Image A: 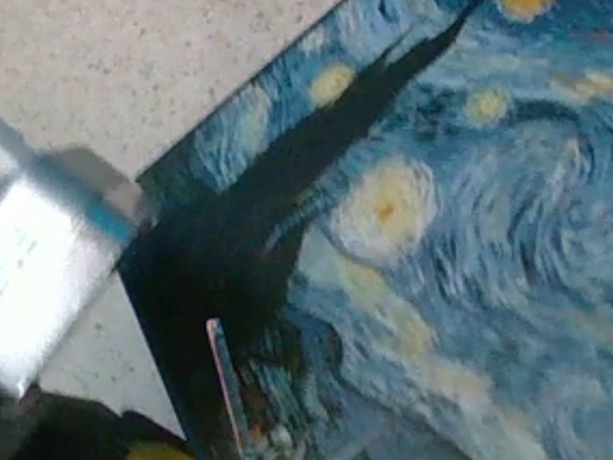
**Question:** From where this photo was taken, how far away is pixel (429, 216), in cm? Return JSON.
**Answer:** {"answer_cm": 16.5}

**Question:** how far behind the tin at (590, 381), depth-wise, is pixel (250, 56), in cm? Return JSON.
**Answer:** {"answer_cm": 21.0}

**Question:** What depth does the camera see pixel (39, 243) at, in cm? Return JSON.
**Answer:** {"answer_cm": 14.9}

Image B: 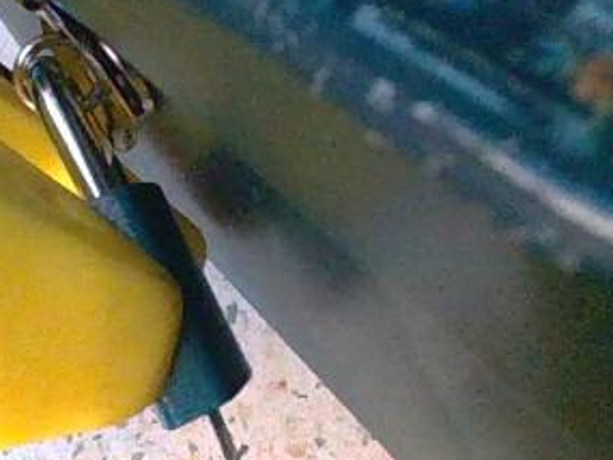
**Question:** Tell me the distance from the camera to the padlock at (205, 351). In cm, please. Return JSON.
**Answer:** {"answer_cm": 8.4}

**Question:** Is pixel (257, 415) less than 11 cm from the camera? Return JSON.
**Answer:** {"answer": false}

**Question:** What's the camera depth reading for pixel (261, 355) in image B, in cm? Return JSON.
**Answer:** {"answer_cm": 16.6}

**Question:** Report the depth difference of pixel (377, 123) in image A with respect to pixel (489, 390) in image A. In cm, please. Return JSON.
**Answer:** {"answer_cm": 4.1}

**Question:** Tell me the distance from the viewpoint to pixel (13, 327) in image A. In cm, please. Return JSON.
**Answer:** {"answer_cm": 15.2}

